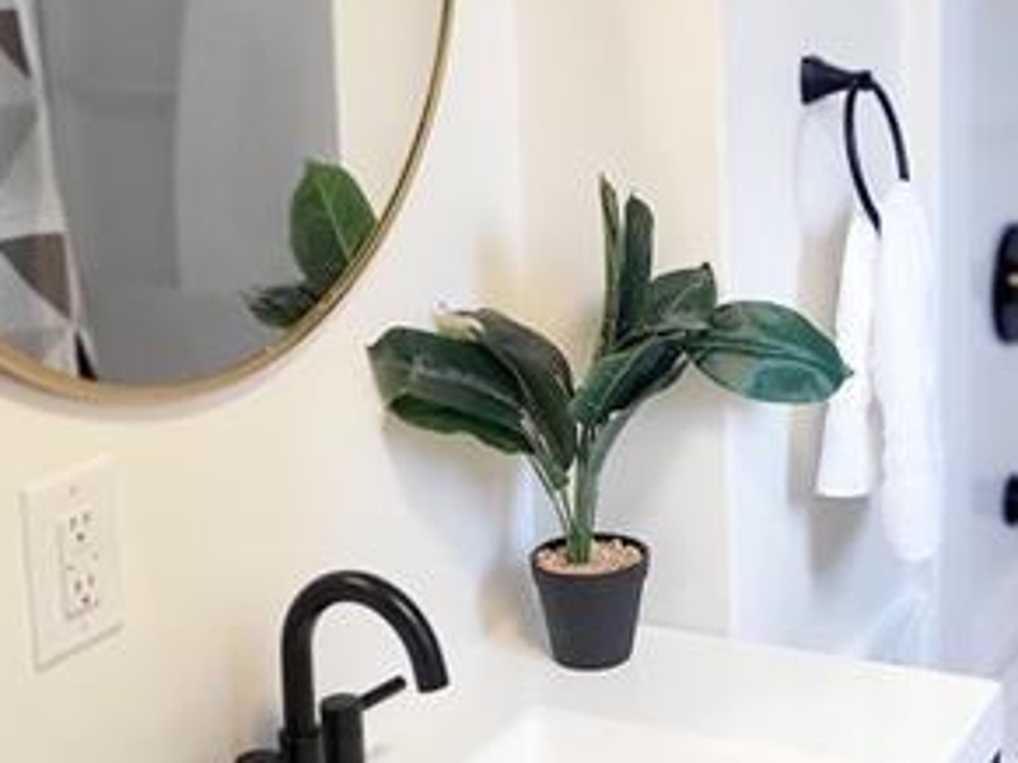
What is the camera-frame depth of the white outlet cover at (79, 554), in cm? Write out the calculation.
Opposite edges: (66, 471), (79, 654)
Actual size parallel to the image plane ≈ 12.5 cm
Size in the image = √((79 - 66)² + (654 - 471)²) = 183 px
Focal length ≈ 1820 px
Depth = focal length × actual size / size in the image = 1820 × 12.5 / 183 = 124.3 cm
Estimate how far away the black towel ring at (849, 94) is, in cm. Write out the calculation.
Opposite edges: (798, 65), (881, 218)
Actual size parallel to the image plane ≈ 17.9 cm
Size in the image = √((881 - 798)² + (218 - 65)²) = 174 px
Depth = focal length × actual size / size in the image = 1820 × 17.9 / 174 = 187.2 cm
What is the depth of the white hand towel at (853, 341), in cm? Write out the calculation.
Opposite edges: (851, 218), (848, 502)
Actual size parallel to the image plane ≈ 28.7 cm
Size in the image = √((851 - 848)² + (502 - 218)²) = 284 px
Depth = focal length × actual size / size in the image = 1820 × 28.7 / 284 = 183.9 cm
